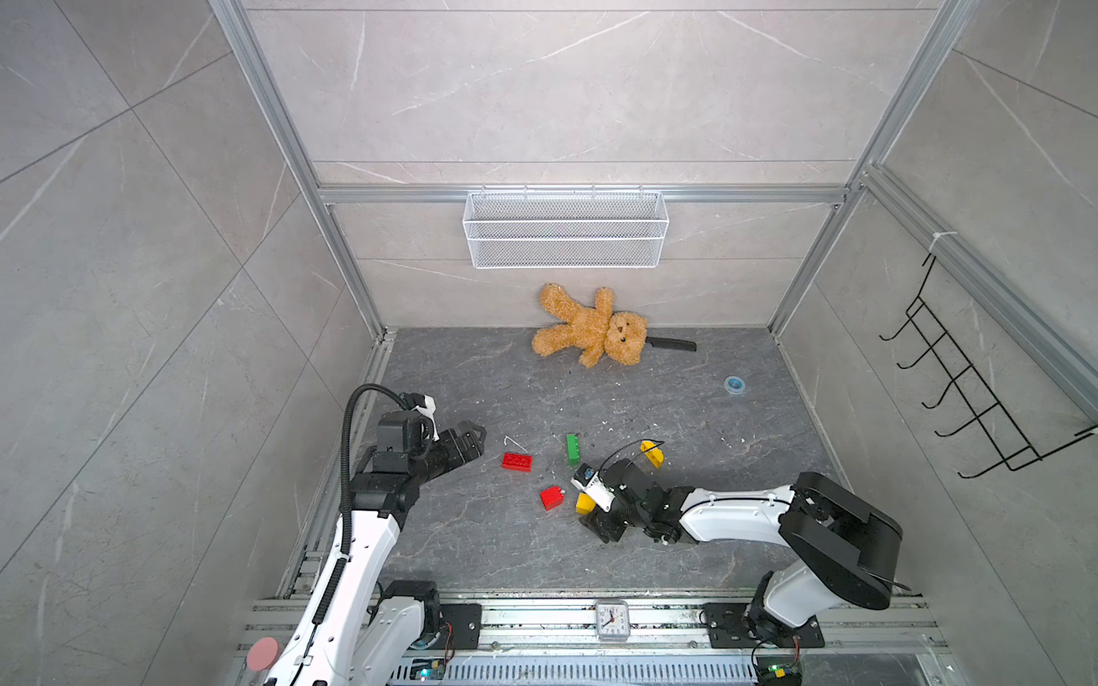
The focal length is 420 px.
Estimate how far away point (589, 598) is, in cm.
79.8
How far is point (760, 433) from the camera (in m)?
1.018
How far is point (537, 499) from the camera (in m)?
0.912
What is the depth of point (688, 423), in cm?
103.3
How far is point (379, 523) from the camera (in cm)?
50.4
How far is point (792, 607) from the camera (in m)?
0.597
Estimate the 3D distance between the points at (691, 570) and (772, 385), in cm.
55.0
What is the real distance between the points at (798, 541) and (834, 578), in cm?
6.1
